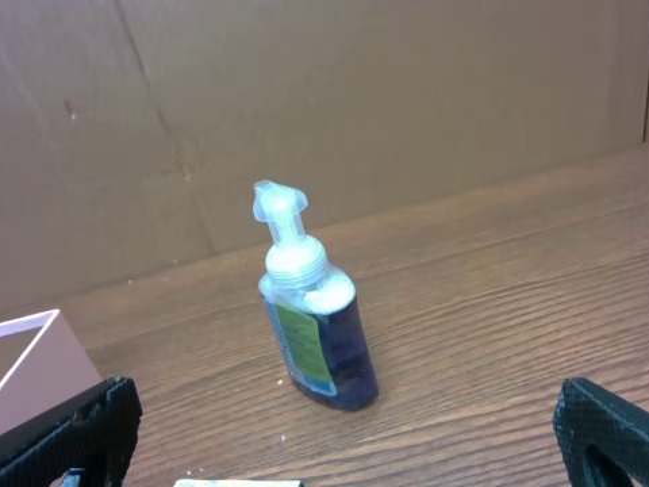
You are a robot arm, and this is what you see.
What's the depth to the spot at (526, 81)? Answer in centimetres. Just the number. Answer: 58.3
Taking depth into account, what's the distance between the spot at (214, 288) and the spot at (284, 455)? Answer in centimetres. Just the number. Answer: 27.8
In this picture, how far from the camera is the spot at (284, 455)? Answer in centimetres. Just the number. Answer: 30.9
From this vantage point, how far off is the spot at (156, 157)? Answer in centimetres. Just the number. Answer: 56.9
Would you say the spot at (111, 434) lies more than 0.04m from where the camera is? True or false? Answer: true
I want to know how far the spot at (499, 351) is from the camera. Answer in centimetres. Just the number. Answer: 34.6
